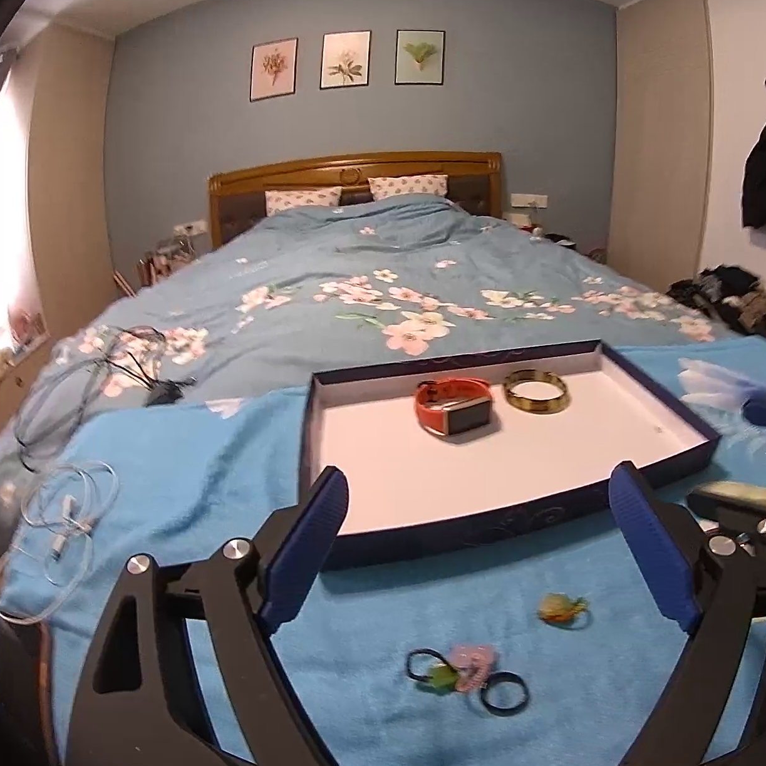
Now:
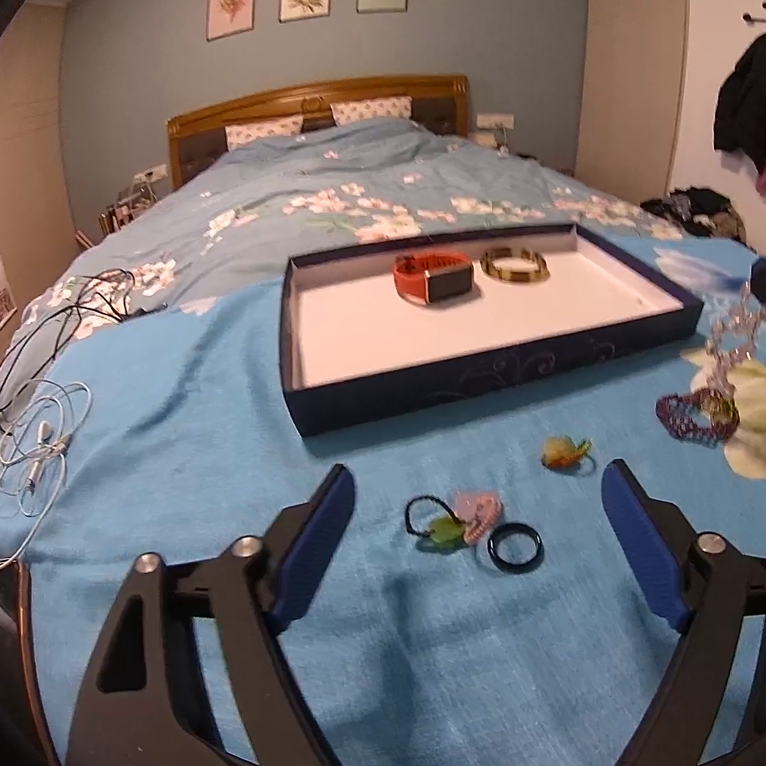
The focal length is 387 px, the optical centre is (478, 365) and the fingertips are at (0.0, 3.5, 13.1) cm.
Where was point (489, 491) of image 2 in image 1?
[484, 645]
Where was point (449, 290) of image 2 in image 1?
[468, 423]
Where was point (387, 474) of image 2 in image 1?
[396, 617]
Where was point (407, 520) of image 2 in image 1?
[408, 666]
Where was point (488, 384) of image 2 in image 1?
[497, 535]
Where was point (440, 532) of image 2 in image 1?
[437, 678]
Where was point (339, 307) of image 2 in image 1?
[360, 429]
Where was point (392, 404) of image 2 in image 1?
[404, 553]
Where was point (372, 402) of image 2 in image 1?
[386, 551]
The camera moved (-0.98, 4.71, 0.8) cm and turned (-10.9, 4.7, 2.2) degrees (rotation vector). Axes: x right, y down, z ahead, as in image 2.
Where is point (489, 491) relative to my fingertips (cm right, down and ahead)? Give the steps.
In image 1: (484, 645)
Lens distortion: too large to triangulate
Depth by eye ≈ 16.9 cm
Right of the camera ≈ 0.5 cm
Down from the camera ≈ 5.7 cm
Offset = (right, down, depth) − fingertips = (0.5, 5.7, 16.9) − (0.0, 3.5, 13.1) = (0.5, 2.2, 3.8) cm
Is that point where the fingertips would close? no
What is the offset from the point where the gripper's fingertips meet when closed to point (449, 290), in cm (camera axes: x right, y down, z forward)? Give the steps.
In image 1: (468, 423)
Lens distortion: small
Corrected for the turn = (468, 423) rotated by (10.9, -4.7, -2.2) degrees = (437, 350)
Disparity in y = 350 − 290 = 60 px
Pixels from centre = 350 − 365 = -15 px
Depth = (focal length × move down − pixels from centre × move ahead) ÷ disparity = (387 × 4.71 − (-15) × 0.8) ÷ 60 = (1822.77 − (-12)) ÷ 60 = 1834.77 ÷ 60 = 30.6 cm
Right of the camera = (x − centre x) × depth ÷ focal length = (449 − 478) × 30.6 ÷ 387 = -2.3 cm
Down from the camera = (y − centre y) × depth ÷ focal length = (290 − 365) × 30.6 ÷ 387 = -5.9 cm
Offset = (right, down, depth) − fingertips = (-2.3, -5.9, 30.6) − (0.0, 3.5, 13.1) = (-2.3, -9.4, 17.5) cm
Is that point where the fingertips would close? no
